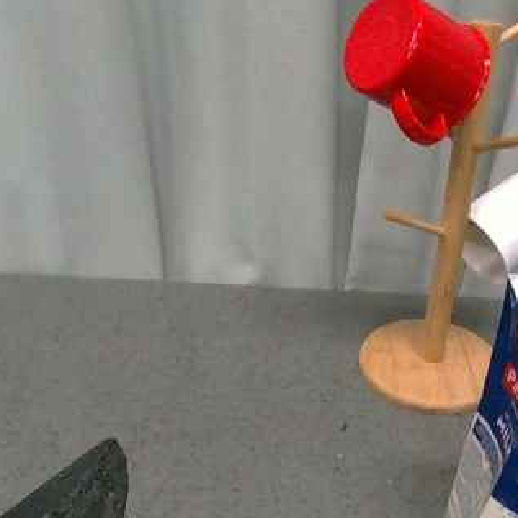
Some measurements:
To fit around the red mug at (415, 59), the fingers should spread 9.2cm.
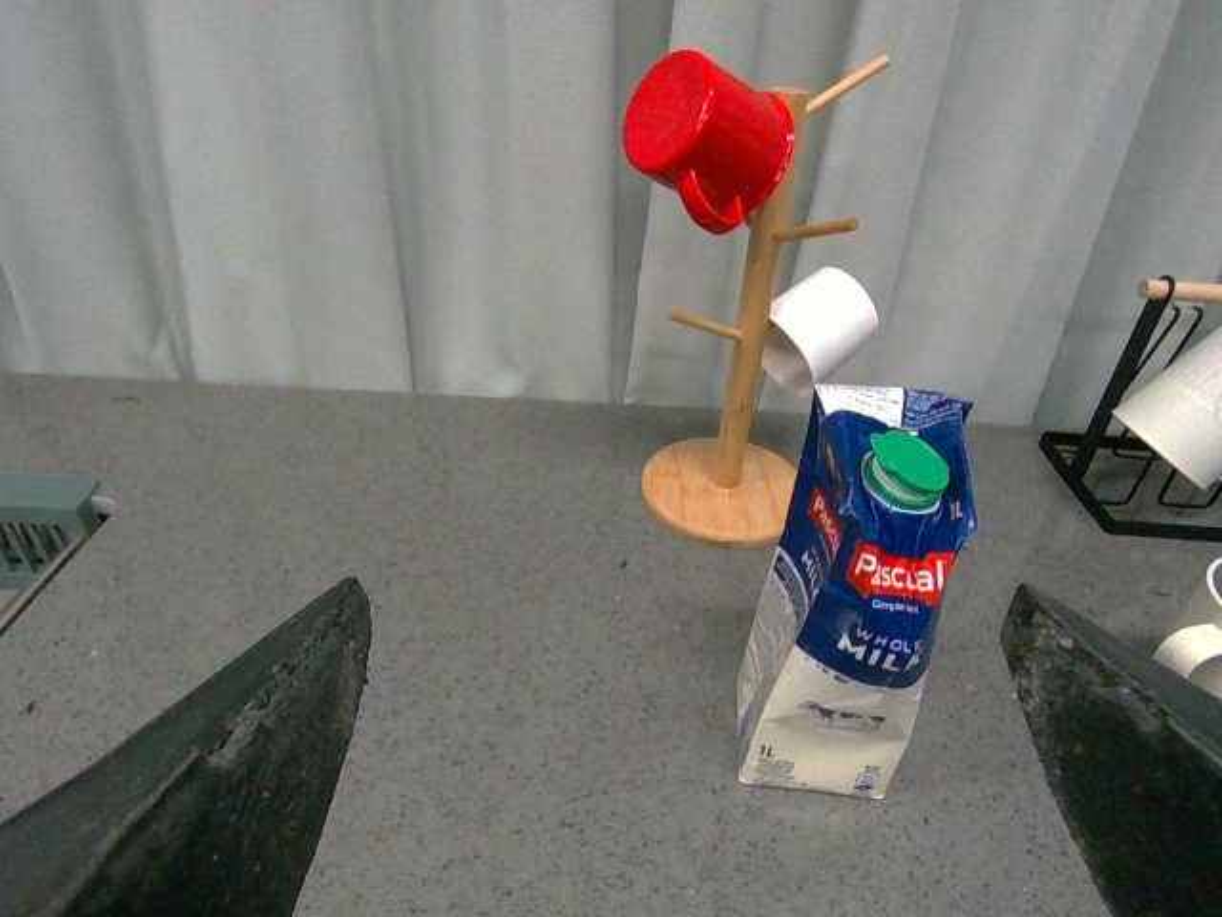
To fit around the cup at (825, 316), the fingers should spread 6.1cm.
